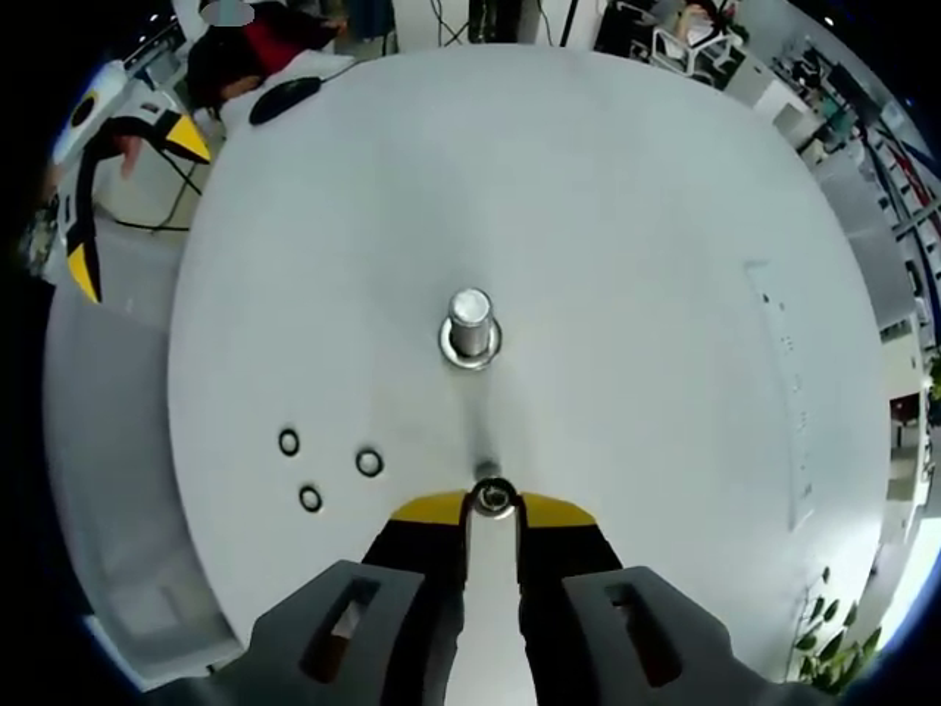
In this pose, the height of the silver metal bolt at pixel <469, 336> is 7 centimetres.
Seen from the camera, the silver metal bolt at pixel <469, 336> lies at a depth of 14 centimetres.
